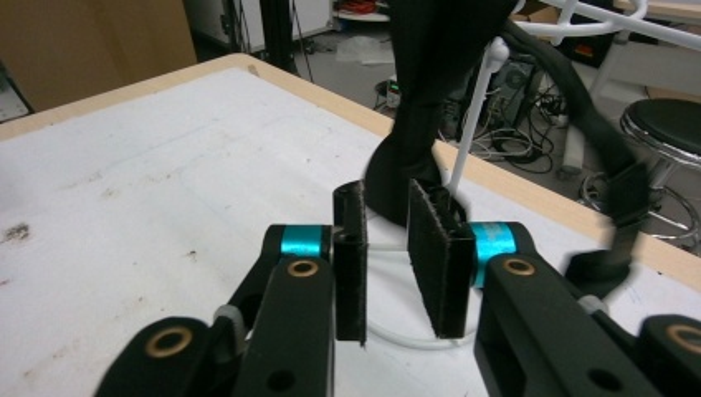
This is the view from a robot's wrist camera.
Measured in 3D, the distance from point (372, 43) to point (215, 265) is 252.8 cm.
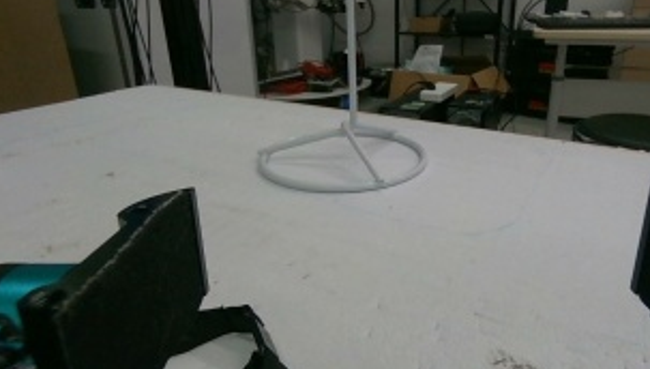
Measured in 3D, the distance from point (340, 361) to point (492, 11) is 325.8 cm.
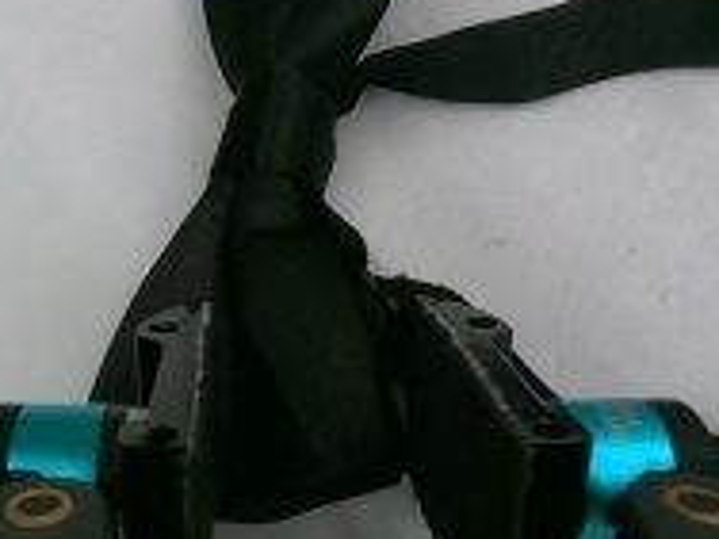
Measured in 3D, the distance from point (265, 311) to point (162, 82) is 6.2 cm.
